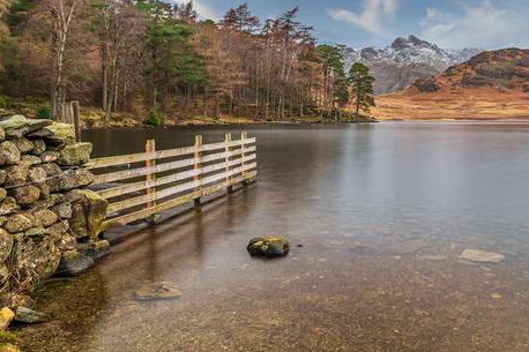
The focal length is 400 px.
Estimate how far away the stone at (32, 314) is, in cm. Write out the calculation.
Endpoints: (13, 311), (47, 317)
Physical span ≈ 34.9 cm
Apparent span = √((47 - 13)² + (317 - 311)²) = 35 px
Depth = focal length · physical span / apparent span = 400 · 34.9 / 35 = 398.9 cm
